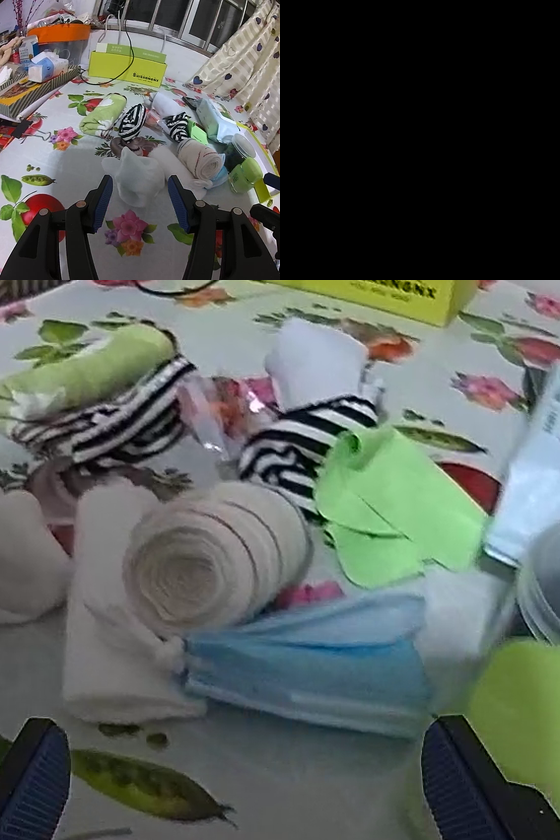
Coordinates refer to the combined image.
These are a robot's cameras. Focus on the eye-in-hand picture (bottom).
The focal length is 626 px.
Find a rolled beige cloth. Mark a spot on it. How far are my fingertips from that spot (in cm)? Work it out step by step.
Where the fingertips would meet: pixel (246, 736), depth ≈ 12.9 cm
Rolled beige cloth: pixel (213, 555), depth ≈ 18.6 cm
Forward = object depth - fingertip depth = 18.6 - 12.9 = 5.7 cm
Right of the fingertips ≈ -0.9 cm
Down from the fingertips ≈ -3.9 cm
Straight-line distance = √(forward² + right² + down²) = √(5.7² + (-0.9)² + (-3.9)²) = 7.0 cm
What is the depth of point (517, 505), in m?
0.23
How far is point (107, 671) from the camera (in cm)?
20.0
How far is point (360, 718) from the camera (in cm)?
19.4
